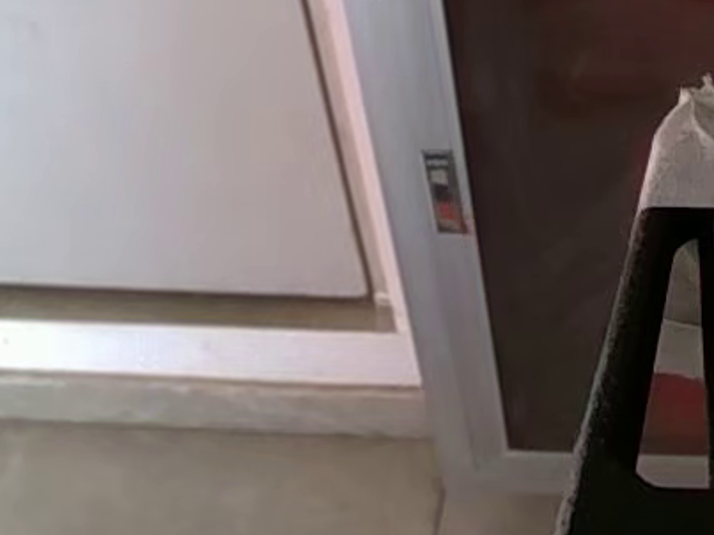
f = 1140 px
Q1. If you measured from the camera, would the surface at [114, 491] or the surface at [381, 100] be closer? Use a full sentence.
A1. Of the two, the surface at [114, 491] and the surface at [381, 100], the one nearest the camera is the surface at [381, 100].

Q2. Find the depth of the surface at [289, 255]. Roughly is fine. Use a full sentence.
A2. The depth of the surface at [289, 255] is 5 ft.

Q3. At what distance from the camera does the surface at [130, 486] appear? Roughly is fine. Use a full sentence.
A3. The surface at [130, 486] sits 5 ft from the camera.

